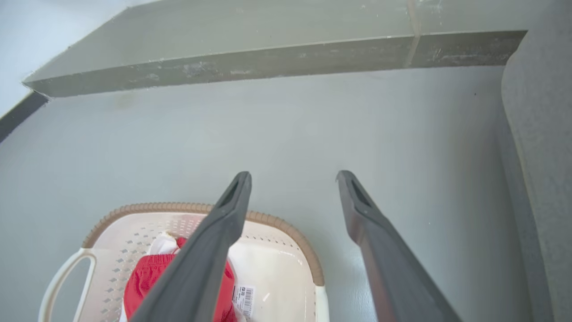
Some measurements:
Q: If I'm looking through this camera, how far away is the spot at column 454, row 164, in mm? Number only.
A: 327
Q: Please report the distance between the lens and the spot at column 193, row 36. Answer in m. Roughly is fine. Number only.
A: 0.48
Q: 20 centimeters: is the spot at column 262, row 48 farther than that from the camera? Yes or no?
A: Yes.
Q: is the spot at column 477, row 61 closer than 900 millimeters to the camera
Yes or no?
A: Yes.
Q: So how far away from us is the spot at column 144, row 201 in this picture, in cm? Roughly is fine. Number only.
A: 43
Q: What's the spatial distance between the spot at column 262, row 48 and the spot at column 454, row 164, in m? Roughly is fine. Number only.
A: 0.38
